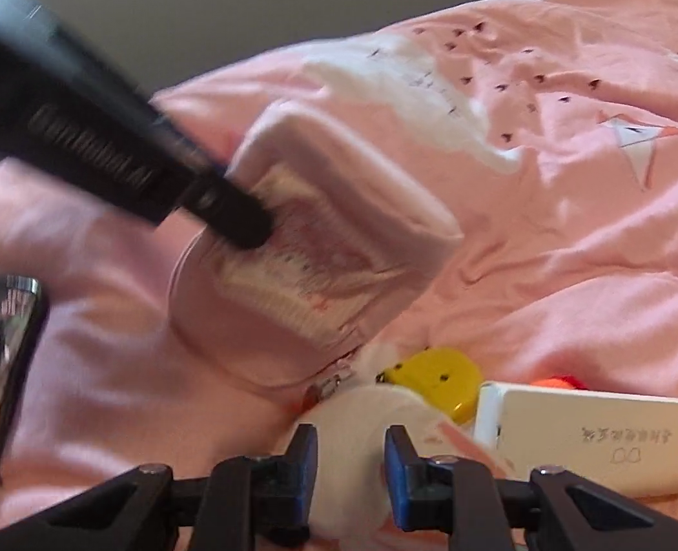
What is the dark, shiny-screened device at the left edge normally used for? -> It looks like a phone, which is normally used for calls and messages.
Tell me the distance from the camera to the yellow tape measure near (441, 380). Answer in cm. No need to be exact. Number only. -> 26
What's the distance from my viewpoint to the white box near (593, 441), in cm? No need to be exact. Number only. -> 20
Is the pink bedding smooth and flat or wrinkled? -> The pink bedding is wrinkled.
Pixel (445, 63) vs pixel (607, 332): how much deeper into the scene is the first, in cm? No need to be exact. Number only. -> 13
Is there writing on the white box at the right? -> Yes, there is.
